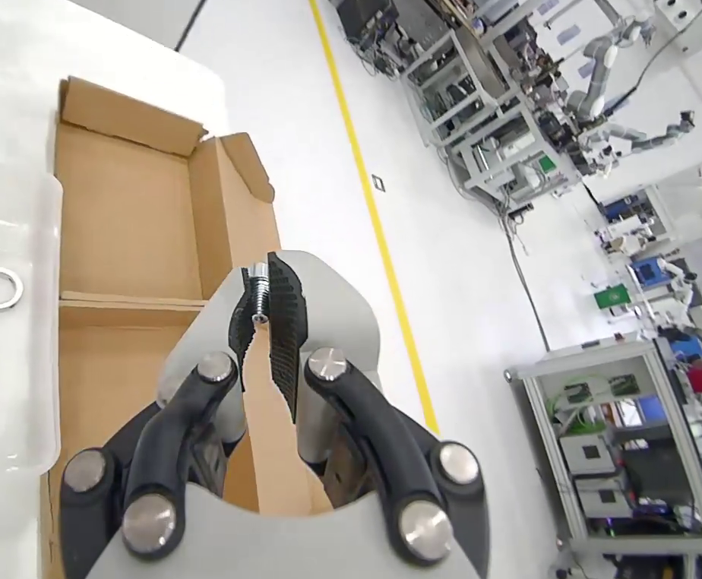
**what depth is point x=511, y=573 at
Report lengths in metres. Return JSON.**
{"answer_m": 2.14}

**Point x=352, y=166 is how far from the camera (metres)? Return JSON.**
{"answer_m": 2.46}

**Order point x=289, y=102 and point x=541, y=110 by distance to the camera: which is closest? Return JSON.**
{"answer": "point x=289, y=102"}

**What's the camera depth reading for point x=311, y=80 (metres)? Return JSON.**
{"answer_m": 2.51}

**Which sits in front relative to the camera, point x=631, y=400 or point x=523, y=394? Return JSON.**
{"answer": "point x=631, y=400"}

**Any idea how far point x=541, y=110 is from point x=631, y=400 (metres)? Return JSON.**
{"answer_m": 2.72}

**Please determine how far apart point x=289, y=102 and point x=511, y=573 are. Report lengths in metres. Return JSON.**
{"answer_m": 3.03}

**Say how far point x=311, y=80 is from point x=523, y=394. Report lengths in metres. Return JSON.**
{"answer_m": 2.85}

